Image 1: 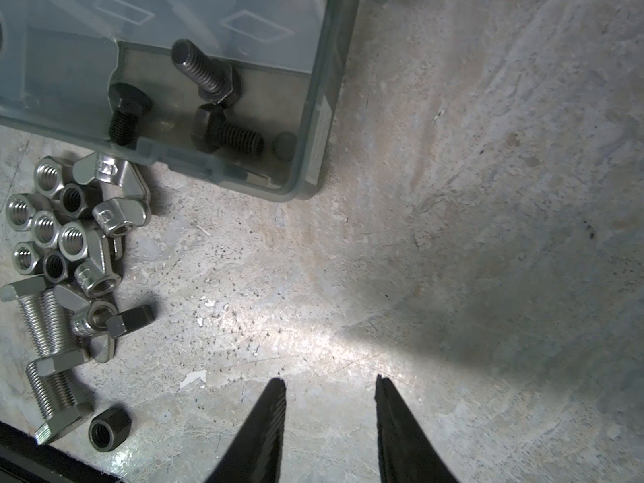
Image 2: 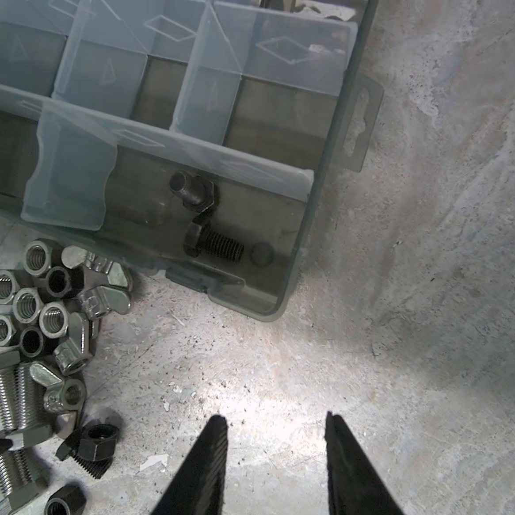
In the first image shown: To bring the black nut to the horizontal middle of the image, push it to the right.
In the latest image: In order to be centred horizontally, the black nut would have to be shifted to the right.
